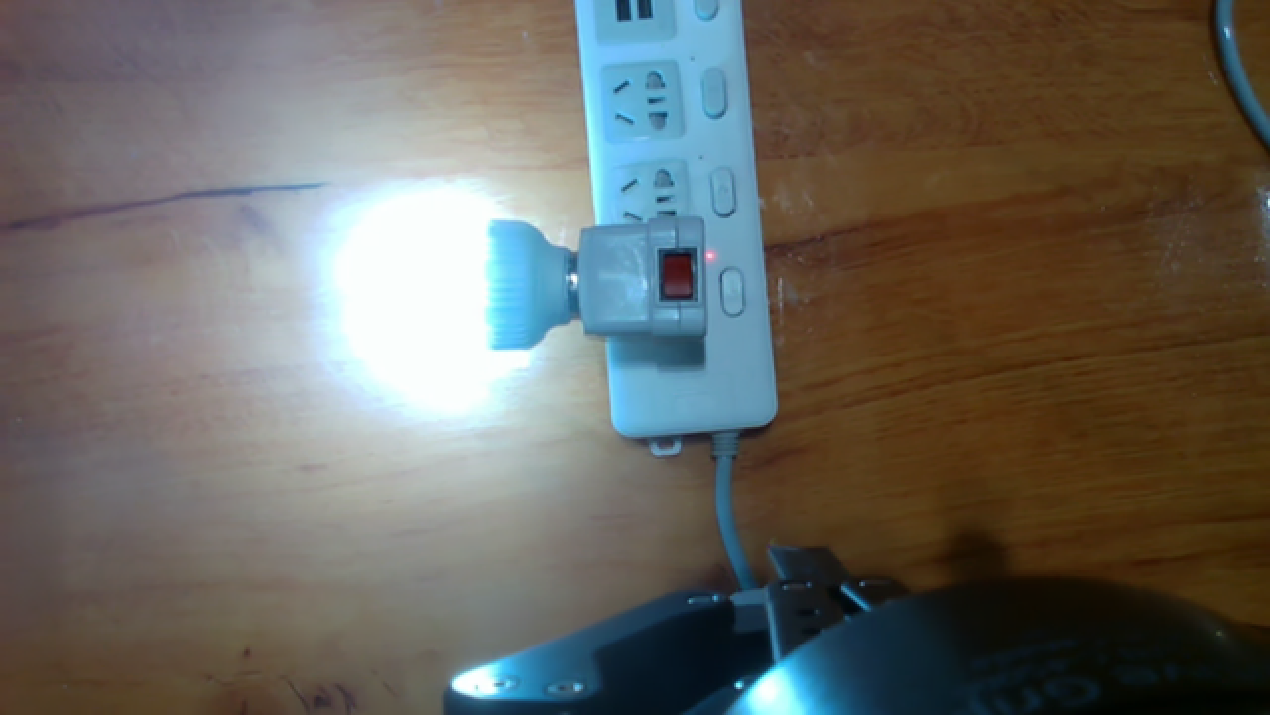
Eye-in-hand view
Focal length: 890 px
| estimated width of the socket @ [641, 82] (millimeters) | 33 |
